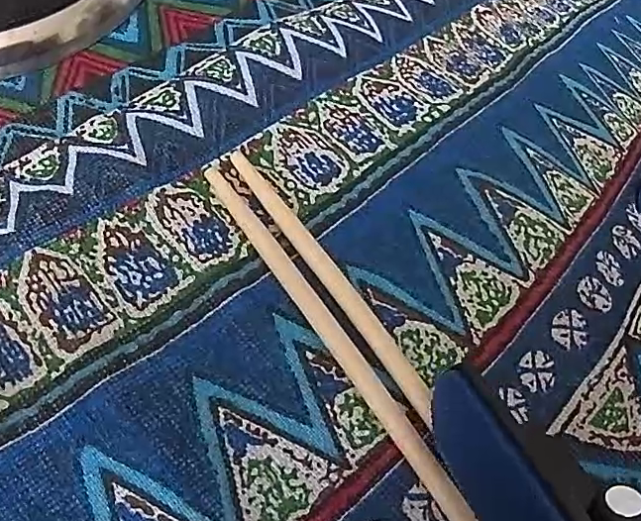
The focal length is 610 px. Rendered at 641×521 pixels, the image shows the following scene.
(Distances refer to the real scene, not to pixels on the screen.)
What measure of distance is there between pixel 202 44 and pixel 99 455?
4.83 inches

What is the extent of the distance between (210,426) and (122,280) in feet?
0.12

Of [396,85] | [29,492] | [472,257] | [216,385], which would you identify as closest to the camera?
[29,492]

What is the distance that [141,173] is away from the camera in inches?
5.60

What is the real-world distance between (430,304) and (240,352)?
0.154 feet

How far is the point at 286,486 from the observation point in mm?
114

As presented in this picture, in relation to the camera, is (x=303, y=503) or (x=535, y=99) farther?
(x=535, y=99)

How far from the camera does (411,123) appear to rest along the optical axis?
0.577 feet

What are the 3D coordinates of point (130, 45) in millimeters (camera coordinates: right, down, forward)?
(-55, -65, 168)

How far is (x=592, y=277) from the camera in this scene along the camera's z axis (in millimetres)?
160

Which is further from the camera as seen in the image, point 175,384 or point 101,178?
point 101,178

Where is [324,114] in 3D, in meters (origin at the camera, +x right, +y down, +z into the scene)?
(0.002, -0.041, 0.169)

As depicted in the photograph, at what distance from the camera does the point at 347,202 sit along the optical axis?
153 millimetres

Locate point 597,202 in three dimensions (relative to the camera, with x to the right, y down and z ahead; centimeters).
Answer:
(8.8, -1.6, 17.7)

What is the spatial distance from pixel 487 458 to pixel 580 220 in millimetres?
99

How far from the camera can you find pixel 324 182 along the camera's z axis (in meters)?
0.15

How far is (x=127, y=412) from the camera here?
113 millimetres

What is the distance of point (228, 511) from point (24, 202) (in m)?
0.08

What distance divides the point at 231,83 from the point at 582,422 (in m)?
0.13

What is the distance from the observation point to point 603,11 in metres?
0.25

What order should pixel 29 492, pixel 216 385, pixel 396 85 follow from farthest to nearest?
pixel 396 85 → pixel 216 385 → pixel 29 492

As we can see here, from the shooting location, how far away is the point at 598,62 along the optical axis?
223 millimetres
